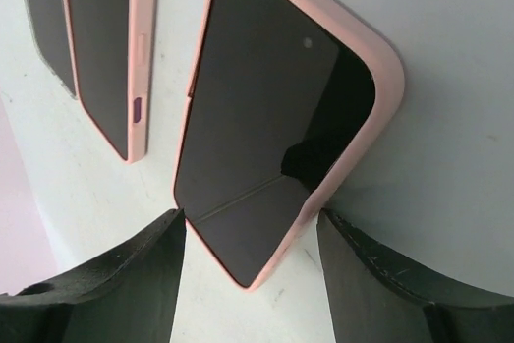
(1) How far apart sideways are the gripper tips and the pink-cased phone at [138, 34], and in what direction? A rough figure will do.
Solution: left by 5 cm
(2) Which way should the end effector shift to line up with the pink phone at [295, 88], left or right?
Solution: right
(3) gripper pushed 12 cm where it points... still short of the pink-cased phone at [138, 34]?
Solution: nope
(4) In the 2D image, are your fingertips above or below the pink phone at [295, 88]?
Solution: below
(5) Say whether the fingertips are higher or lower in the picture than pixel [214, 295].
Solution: higher
